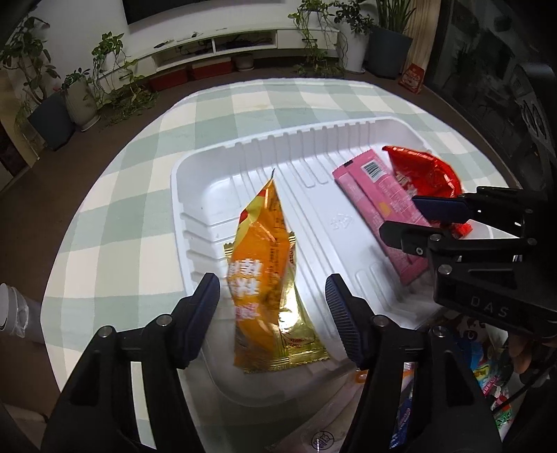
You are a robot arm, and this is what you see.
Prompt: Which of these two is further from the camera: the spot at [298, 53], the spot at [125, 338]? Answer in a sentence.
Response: The spot at [298, 53] sits farther back.

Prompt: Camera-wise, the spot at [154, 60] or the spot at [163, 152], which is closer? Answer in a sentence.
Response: The spot at [163, 152] is closer to the camera.

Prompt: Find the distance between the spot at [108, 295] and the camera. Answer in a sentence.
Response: It's roughly 14.8 cm from the lens.

